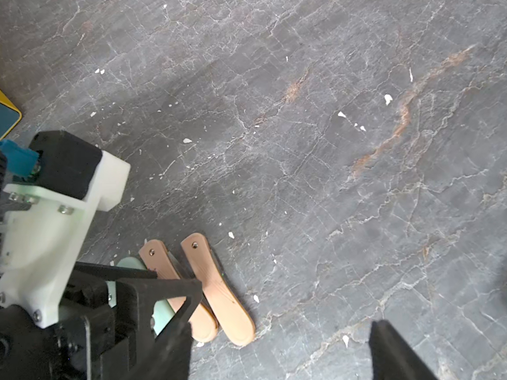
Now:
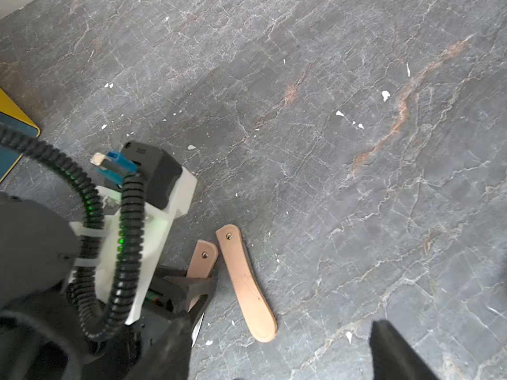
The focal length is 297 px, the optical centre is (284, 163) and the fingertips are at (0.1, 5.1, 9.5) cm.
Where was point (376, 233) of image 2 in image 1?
[376, 236]
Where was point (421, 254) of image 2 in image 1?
[419, 259]
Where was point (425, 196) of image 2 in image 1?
[425, 201]
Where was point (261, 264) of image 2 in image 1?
[257, 264]
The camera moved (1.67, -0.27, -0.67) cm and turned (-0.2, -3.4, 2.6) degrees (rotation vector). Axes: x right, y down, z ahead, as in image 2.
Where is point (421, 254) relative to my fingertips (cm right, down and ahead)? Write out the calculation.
Match in image 1: (419, 259)
Lens distortion: small
With the camera's turn undone = (419, 259) rotated by (0.2, 3.4, -2.6) degrees = (445, 254)
Parallax in x = 445 - 421 = 24 px
Pixels from centre = 445 - 284 = 161 px
Depth = (focal length · move right - pixels from centre · move ahead) / parallax = (297 · 1.67 - 161 · (-0.67)) / 24 = (495.99 - (-107.87)) / 24 = 603.86 / 24 = 25.2 cm
Right of the camera ≈ 11.7 cm
Down from the camera ≈ 7.2 cm
Offset = (right, down, depth) - fingertips = (11.7, 7.2, 25.2) - (0.1, 5.1, 9.5) = (11.6, 2.1, 15.7) cm
Between the fingers? no
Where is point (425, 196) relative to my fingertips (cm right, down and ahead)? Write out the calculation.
Match in image 1: (425, 201)
Lens distortion: small
With the camera's turn undone = (425, 201) rotated by (0.2, 3.4, -2.6) degrees = (449, 194)
Parallax in x = 449 - 425 = 24 px
Pixels from centre = 449 - 284 = 165 px
Depth = (focal length · move right - pixels from centre · move ahead) / parallax = (297 · 1.67 - 165 · (-0.67)) / 24 = (495.99 - (-110.55)) / 24 = 606.54 / 24 = 25.3 cm
Right of the camera ≈ 12.1 cm
Down from the camera ≈ 2.6 cm
Offset = (right, down, depth) - fingertips = (12.1, 2.6, 25.3) - (0.1, 5.1, 9.5) = (12.0, -2.5, 15.8) cm
Between the fingers? no
